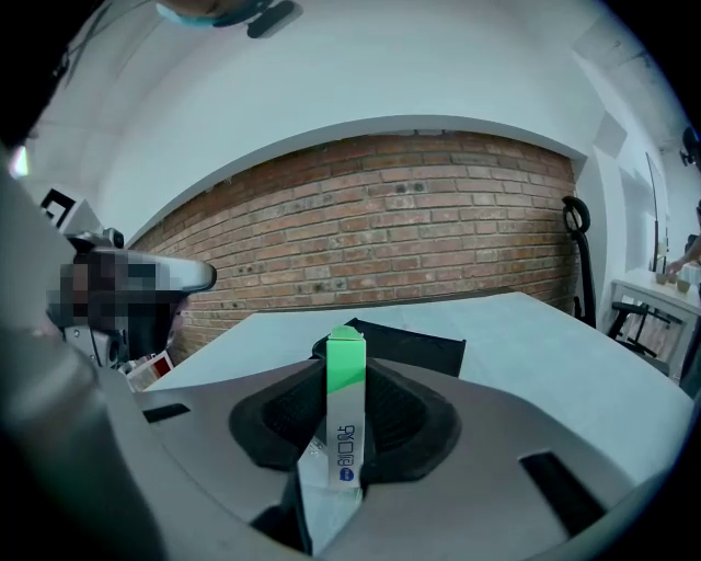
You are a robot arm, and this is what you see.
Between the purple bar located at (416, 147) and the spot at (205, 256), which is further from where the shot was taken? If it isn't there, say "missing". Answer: missing
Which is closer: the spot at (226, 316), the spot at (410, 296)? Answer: spot at (410, 296)
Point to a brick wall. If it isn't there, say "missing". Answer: (416, 240)
